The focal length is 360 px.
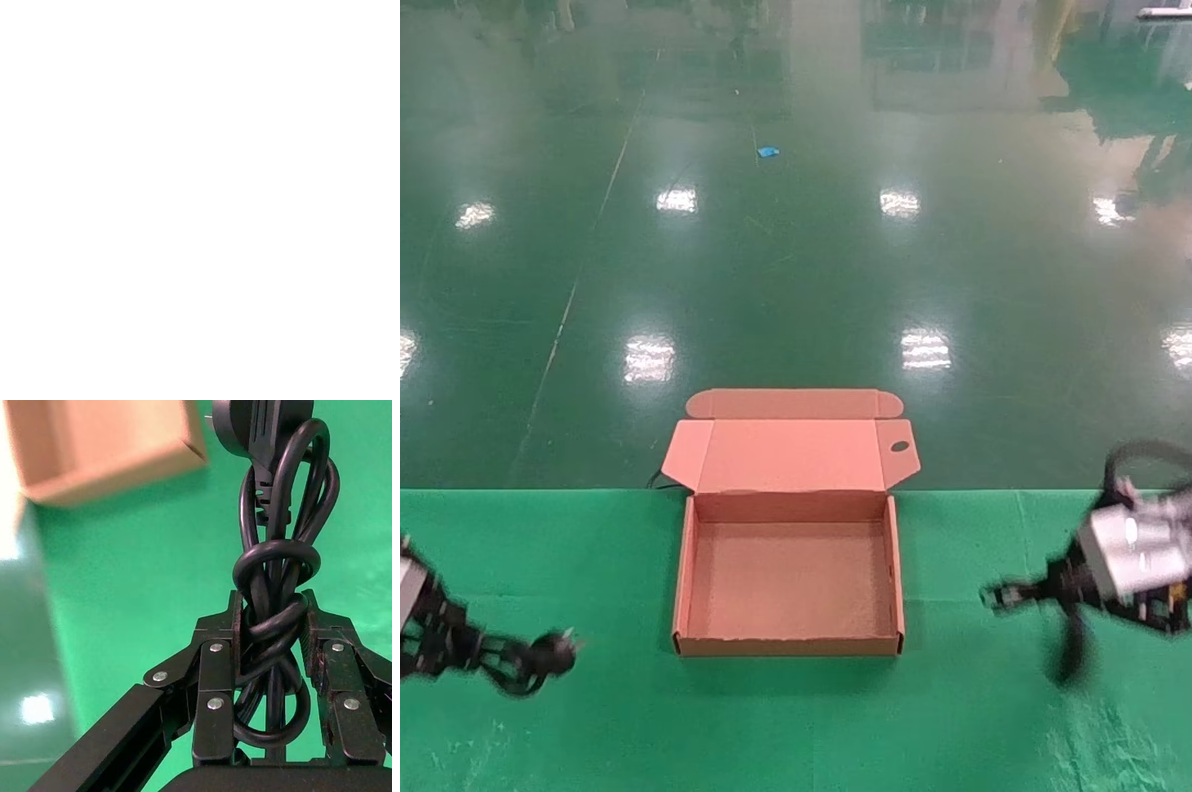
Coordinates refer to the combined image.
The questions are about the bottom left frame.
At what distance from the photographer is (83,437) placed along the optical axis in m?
0.398

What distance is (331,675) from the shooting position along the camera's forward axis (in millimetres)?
102

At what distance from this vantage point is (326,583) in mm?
326

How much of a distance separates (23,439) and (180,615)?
0.233 m

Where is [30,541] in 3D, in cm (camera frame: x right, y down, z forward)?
(-18.5, -6.2, 43.9)

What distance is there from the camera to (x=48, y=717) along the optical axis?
1.517ft

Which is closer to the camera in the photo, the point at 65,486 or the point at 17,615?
the point at 65,486

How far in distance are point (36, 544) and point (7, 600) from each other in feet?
0.272

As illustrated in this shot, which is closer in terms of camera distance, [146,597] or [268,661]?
[268,661]

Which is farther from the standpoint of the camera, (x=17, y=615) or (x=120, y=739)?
(x=17, y=615)

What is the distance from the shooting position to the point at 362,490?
0.306 metres

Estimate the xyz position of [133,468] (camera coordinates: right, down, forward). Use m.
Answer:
(-0.053, -0.112, 0.323)

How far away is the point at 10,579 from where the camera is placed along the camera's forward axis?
457 millimetres

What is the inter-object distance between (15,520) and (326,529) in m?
0.330

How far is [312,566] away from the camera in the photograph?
0.458ft

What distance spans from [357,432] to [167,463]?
17.4cm

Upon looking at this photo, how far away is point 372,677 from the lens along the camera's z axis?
104 millimetres

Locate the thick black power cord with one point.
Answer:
[276, 562]
